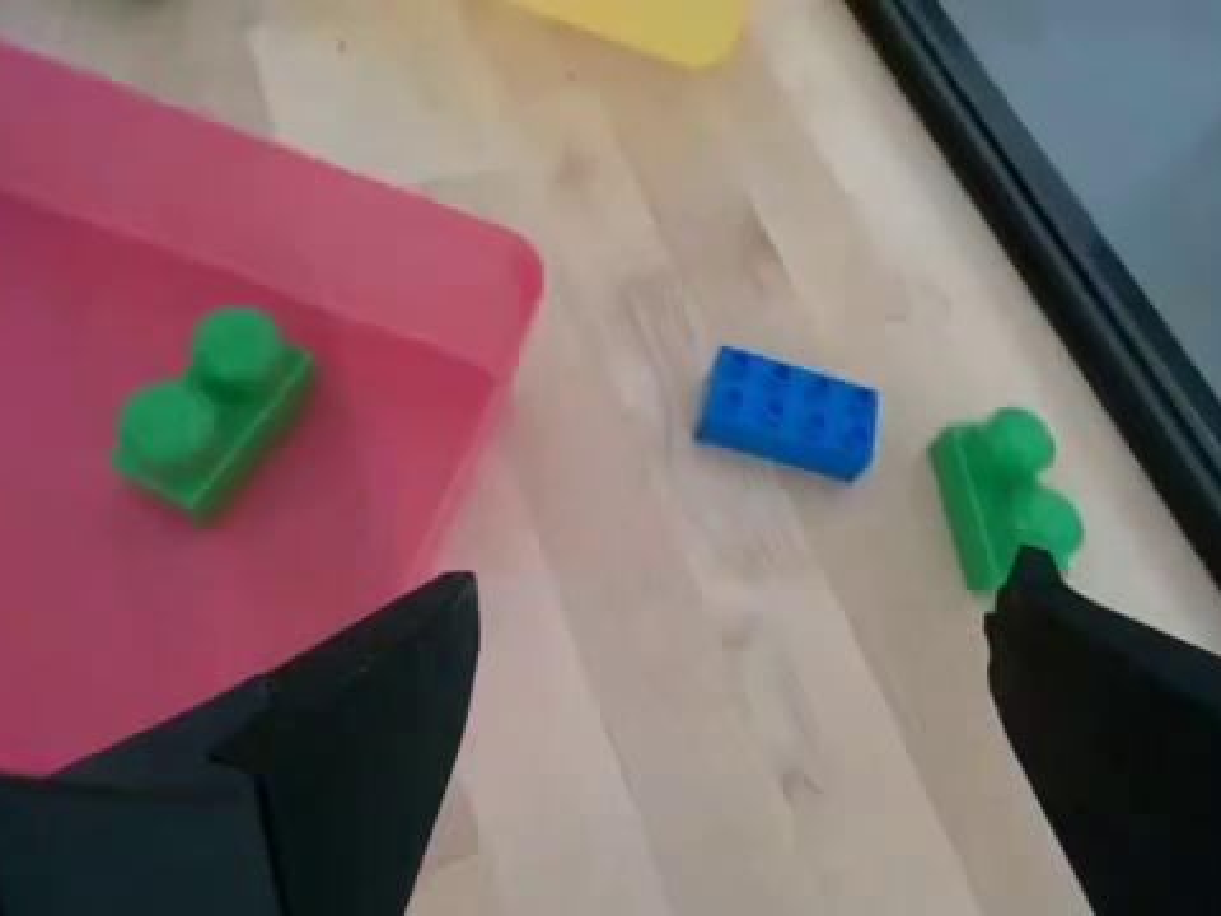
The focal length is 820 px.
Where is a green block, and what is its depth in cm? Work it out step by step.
Location: (202, 423)
Opposite edges: (147, 489), (275, 328)
Size in pixels = √((275 - 147)² + (489 - 328)²) = 206 px
Real size ≈ 6.1 cm
Distance = focal length · real size / size in pixels = 820 · 6.1 / 206 = 24.3 cm
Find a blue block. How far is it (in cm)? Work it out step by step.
Location: (789, 416)
Opposite edges: (706, 392), (873, 437)
Size in pixels = √((873 - 706)² + (437 - 392)²) = 173 px
Real size ≈ 6.3 cm
Distance = focal length · real size / size in pixels = 820 · 6.3 / 173 = 29.9 cm
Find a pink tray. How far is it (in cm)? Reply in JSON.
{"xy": [57, 215], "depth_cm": 29.9}
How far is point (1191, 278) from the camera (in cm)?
171.4
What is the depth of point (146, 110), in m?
0.250
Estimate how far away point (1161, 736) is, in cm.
7.2
